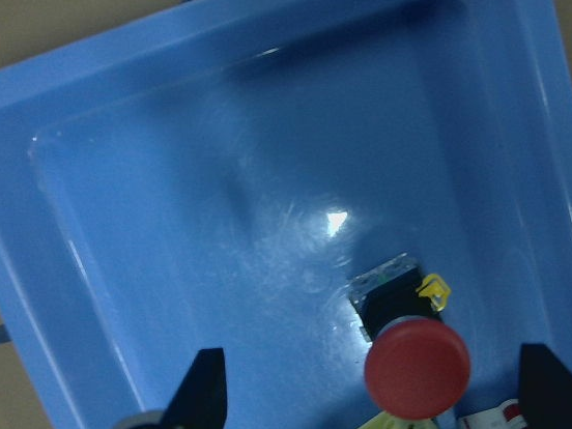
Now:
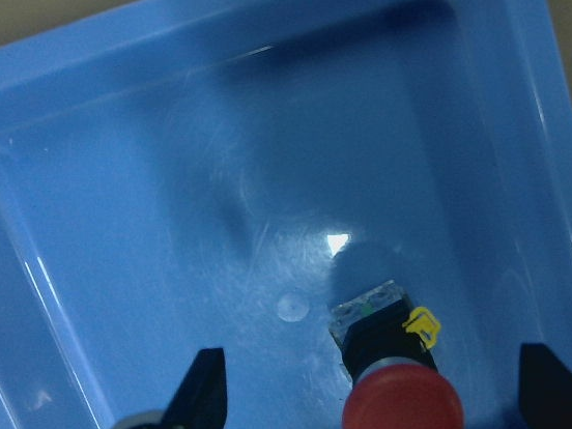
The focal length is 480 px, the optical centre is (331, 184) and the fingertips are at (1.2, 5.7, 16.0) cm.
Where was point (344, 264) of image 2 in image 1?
[361, 240]
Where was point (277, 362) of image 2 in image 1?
[299, 329]
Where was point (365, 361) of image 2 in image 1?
[382, 320]
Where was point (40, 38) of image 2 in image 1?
[75, 45]
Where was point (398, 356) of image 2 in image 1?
[412, 315]
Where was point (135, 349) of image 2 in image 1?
[169, 320]
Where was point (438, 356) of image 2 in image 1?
[447, 318]
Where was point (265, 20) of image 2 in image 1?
[282, 23]
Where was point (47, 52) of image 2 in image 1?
[82, 57]
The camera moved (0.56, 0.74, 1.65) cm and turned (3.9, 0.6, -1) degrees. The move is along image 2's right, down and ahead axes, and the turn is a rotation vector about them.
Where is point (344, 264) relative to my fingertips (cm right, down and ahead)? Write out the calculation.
In image 1: (361, 240)
Lens distortion: small
Without the rotation = (361, 240) rotated by (-3.9, -0.6, 1) degrees = (355, 274)
Parallax in x = 355 − 344 = 11 px
Pixels from centre = 355 − 331 = 24 px
Depth = (focal length × move right − pixels from centre × move ahead) / parallax = (480 × 0.56 − 24 × 1.65) / 11 = (268.8 − 39.6) / 11 = 229.2 / 11 = 20.8 cm
Right of the camera = (x − centre x) × depth / focal length = (344 − 331) × 20.8 / 480 = 0.6 cm
Down from the camera = (y − centre y) × depth / focal length = (264 − 184) × 20.8 / 480 = 3.5 cm
From the fingertips = (right, down, depth) − fingertips = (0.6, 3.5, 20.8) − (1.2, 5.7, 16.0) = (-0.6, -2.2, 4.8) cm
Between the fingers? no
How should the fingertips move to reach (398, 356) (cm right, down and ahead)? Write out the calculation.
In image 1: (412, 315)
Lens distortion: small
Without the rotation = (412, 315) rotated by (-3.9, -0.6, 1) degrees = (406, 352)
Parallax in x = 406 − 398 = 8 px, too small to triangulate
Estimated depth ≈ 16.1 cm
Right of the camera = (x − centre x) × depth / focal length = (398 − 331) × 16.1 / 480 = 2.2 cm
Down from the camera = (y − centre y) × depth / focal length = (356 − 184) × 16.1 / 480 = 5.8 cm
From the fingertips = (right, down, depth) − fingertips = (2.2, 5.8, 16.1) − (1.2, 5.7, 16.0) = (1.0, 0.1, 0.1) cm
Between the fingers? yes
